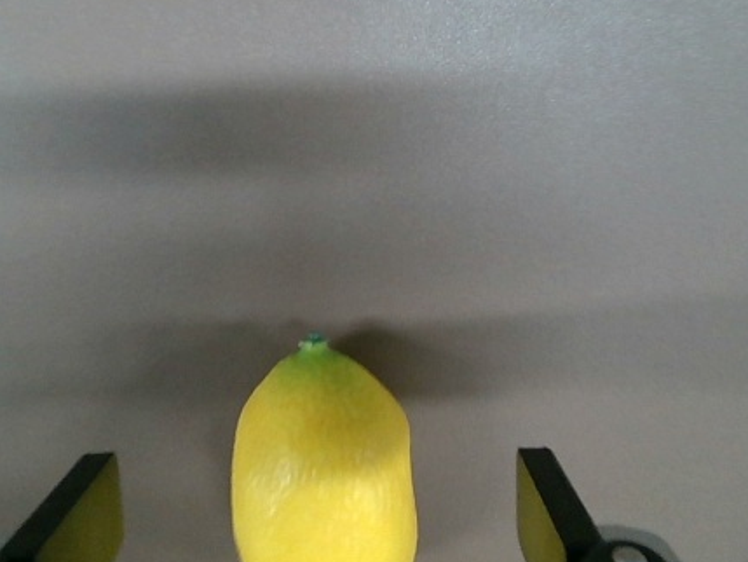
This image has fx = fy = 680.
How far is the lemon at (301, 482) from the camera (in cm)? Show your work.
True size ≈ 5.6 cm
Endpoints: (231, 482), (412, 482)
Size in pixels = 412 - 231 = 181 px
Distance = focal length * true size / size in pixels = 680 * 5.6 / 181 = 21.0 cm
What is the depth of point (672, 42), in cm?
21.5
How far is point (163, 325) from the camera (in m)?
0.242
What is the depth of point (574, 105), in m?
0.220
